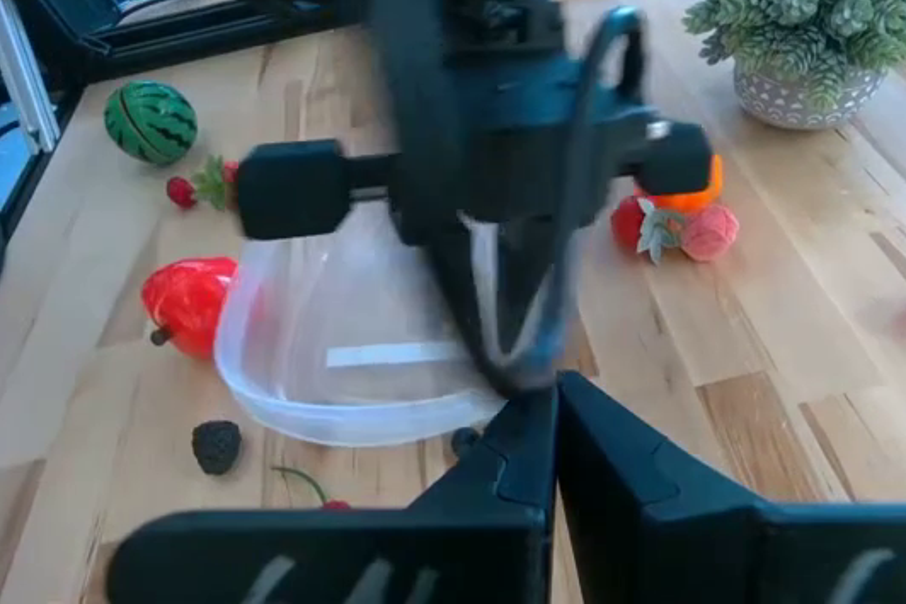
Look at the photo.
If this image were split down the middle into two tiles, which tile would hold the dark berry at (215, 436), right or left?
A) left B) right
A) left

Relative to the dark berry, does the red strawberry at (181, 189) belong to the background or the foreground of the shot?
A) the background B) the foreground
A) the background

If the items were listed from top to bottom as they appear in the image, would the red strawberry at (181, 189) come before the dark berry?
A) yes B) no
A) yes

